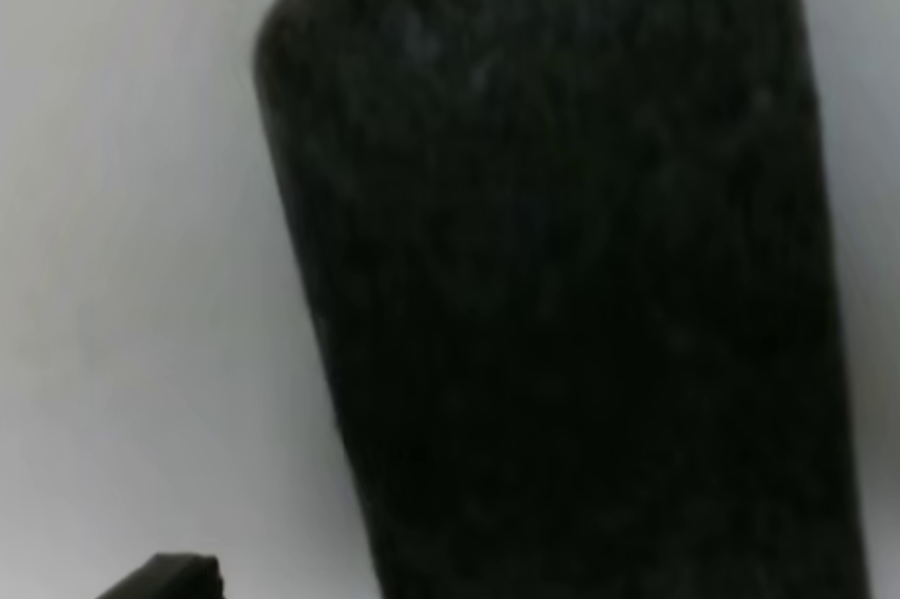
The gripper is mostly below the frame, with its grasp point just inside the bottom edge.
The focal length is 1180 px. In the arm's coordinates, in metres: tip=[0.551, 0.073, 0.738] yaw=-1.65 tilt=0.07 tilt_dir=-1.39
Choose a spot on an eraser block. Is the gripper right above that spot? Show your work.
Eraser block: pixel (574, 328)
Going straight down, the gripper lands at: (633, 565)
Error right in the image ≈ -0.005 m
Error up in the image ≈ 0.027 m
Image right, in the arm's axes = (cos(yaw), sin(yaw)) = (cos(-1.65), sin(-1.65)) = (-0.079, -0.997)
Image up, in the arm's axes = (-sin(yaw), cos(yaw)) = (0.997, -0.079)
Move = error right × image right + error up × image up = -0.005 × (-0.079, -0.997) + 0.027 × (0.997, -0.079) = (0.027, 0.003) m
Goal = tip + move = (0.551, 0.073) + (0.027, 0.003) = (0.578, 0.076) m
Distance to move = √(0.027² + 0.003²) = 0.027 m
Lined up (within 0.02 m)? 0.027 ≥ 0.02, so no
